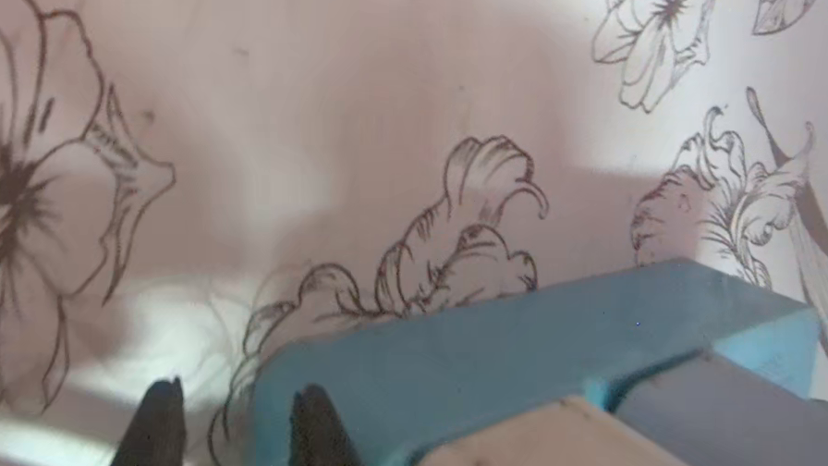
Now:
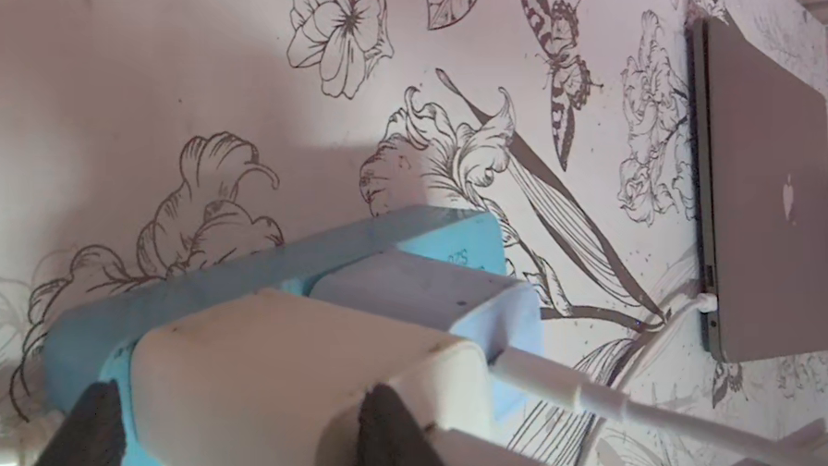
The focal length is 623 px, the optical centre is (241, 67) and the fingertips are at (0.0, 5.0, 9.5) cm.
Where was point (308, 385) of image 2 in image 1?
out of view
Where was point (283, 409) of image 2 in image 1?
out of view
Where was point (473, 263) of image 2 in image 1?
[781, 375]
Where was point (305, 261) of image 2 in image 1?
[597, 344]
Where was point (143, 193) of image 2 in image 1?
[397, 204]
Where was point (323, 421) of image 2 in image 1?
out of view
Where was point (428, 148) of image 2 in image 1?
[713, 189]
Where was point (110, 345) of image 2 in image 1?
[380, 449]
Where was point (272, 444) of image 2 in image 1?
out of view
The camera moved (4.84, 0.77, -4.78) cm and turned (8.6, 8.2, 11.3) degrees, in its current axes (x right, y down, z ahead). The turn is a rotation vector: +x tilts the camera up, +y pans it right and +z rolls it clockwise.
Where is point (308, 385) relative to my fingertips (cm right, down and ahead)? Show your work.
Same point in image 1: out of view, so can't triangulate
Estimated depth ≈ 10.4 cm
Right of the camera ≈ 1.1 cm
Down from the camera ≈ 5.0 cm
From the fingertips = (right, down, depth) - fingertips = (1.1, 5.0, 10.4) - (0.0, 5.0, 9.5) = (1.1, 0.0, 0.9) cm
Would closing now pinch that exact spot? maybe
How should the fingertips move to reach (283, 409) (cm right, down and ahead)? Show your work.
Same point in image 1: out of view, so can't triangulate
Estimated depth ≈ 10.0 cm
Right of the camera ≈ 0.7 cm
Down from the camera ≈ 5.1 cm
From the fingertips = (right, down, depth) - fingertips = (0.7, 5.1, 10.0) - (0.0, 5.0, 9.5) = (0.7, 0.1, 0.5) cm
Would closing now pinch that exact spot? yes
